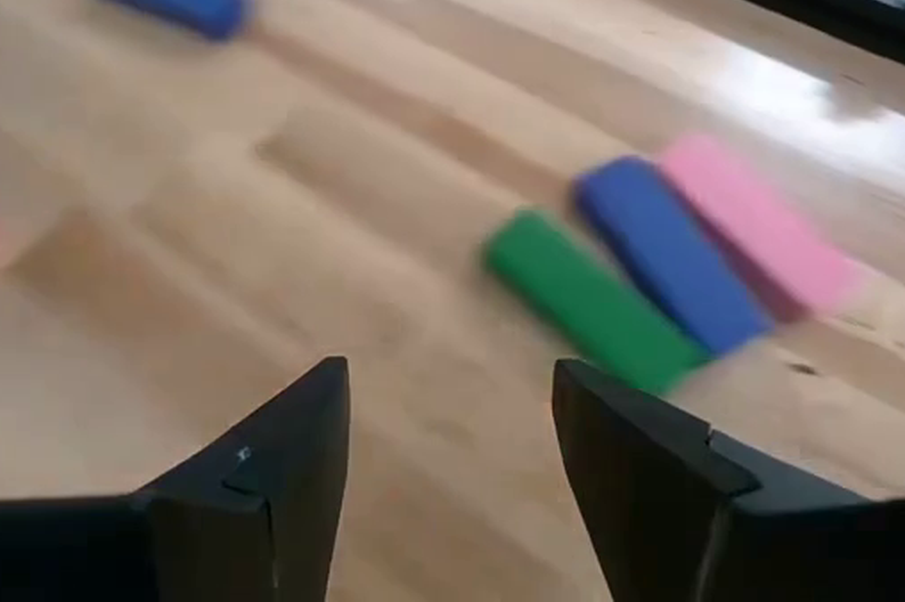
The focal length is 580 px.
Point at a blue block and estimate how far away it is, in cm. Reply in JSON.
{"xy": [672, 260], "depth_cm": 19.1}
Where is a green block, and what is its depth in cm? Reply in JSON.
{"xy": [620, 333], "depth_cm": 18.3}
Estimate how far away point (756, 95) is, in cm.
23.5
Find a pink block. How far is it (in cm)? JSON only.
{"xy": [802, 278], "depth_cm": 19.0}
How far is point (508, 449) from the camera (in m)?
0.18
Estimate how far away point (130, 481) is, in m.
0.18
